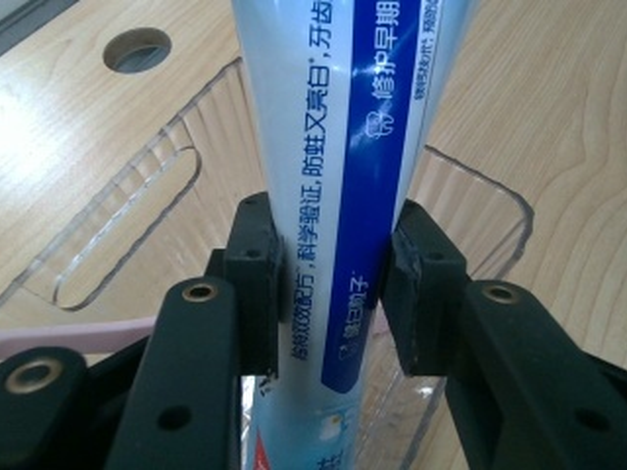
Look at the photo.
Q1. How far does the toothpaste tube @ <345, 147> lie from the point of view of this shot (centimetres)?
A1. About 7.7 centimetres

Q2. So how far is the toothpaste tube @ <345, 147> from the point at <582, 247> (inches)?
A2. About 7.5 inches

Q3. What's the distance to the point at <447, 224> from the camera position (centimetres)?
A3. About 22.4 centimetres

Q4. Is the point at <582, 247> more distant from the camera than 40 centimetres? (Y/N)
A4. N

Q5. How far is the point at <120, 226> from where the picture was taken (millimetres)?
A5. About 228 millimetres

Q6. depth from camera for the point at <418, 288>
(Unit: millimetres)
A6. About 80 millimetres

